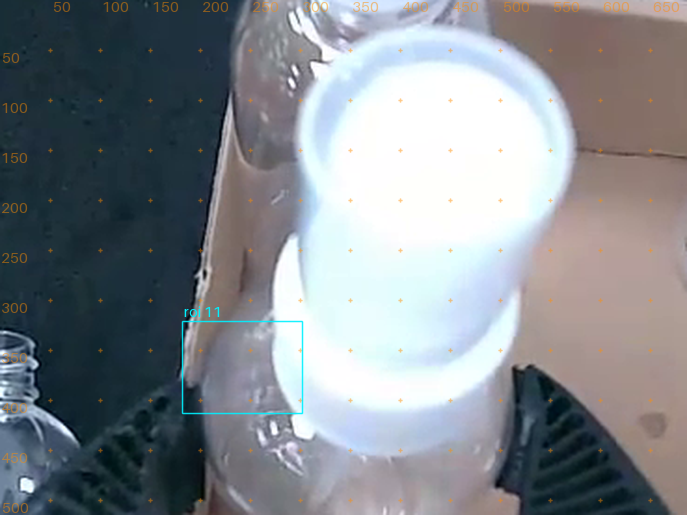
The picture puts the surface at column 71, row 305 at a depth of 22.0 cm.
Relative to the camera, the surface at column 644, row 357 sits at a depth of 22.3 cm.
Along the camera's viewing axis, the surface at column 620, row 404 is 21.9 cm out.
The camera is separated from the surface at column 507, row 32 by 21.5 cm.
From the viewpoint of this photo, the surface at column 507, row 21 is 21.3 cm away.
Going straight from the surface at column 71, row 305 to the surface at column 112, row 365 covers 2.0 cm.
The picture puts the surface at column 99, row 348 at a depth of 21.6 cm.
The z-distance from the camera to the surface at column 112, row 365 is 21.5 cm.
